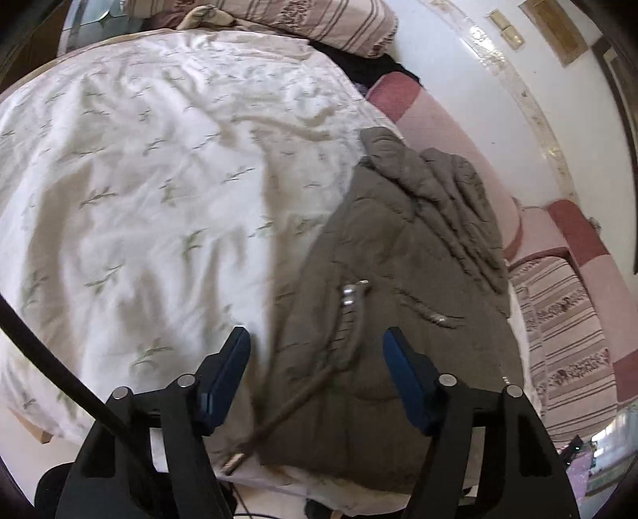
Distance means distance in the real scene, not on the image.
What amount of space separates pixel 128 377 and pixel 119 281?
0.157ft

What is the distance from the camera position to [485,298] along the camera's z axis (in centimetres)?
38.0

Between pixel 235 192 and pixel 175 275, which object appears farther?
pixel 235 192

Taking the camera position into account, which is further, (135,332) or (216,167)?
(216,167)

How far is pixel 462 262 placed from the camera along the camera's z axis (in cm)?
36.0

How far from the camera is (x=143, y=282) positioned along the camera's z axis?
0.10 m

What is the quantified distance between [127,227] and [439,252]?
1.103 ft

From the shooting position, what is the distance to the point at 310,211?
0.22 metres

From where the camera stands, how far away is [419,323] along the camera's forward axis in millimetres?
202

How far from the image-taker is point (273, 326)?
132 millimetres

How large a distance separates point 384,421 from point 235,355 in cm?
9.5

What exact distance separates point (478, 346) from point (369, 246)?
20.9 centimetres

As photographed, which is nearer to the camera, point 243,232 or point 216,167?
point 243,232

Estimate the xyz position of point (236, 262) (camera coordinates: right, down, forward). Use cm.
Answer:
(-4.6, -0.2, 13.4)

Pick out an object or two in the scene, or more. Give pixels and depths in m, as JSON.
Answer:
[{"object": "large grey-brown quilted jacket", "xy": [398, 255], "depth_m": 0.229}, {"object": "bed", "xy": [199, 153], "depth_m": 0.165}, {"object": "white leaf-print sheet", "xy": [139, 179], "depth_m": 0.126}, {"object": "pink padded headboard", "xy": [450, 135], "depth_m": 0.575}]

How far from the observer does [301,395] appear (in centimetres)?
10.9

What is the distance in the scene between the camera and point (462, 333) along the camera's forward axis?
0.24 m

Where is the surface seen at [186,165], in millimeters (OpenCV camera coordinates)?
(-99, -76, 154)
